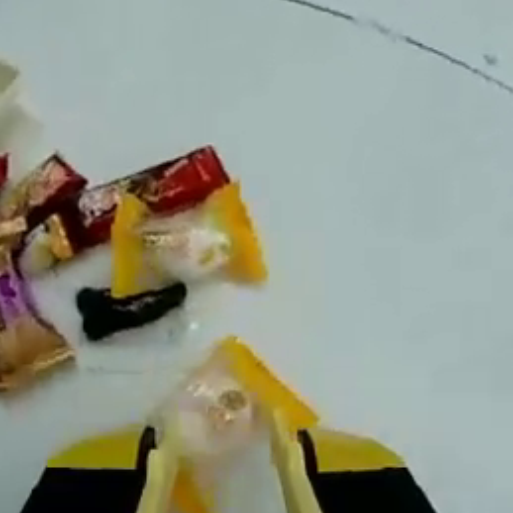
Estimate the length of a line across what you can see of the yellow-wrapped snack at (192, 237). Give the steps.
Real size ≈ 6.7 cm
Edges: (111, 246), (254, 231)
Size in the image = sqrt((254 - 111)^2 + (246 - 231)^2) = 144 px
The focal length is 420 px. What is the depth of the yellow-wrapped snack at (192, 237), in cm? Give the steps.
Distance from the camera = focal length * real size / size in the image = 420 * 6.7 / 144 = 19.5 cm
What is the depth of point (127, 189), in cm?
21.4
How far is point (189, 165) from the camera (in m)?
0.224
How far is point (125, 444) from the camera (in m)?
0.090
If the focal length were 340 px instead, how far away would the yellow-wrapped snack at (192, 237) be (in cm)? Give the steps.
Distance from the camera = focal length * real size / size in the image = 340 * 6.7 / 144 = 15.8 cm
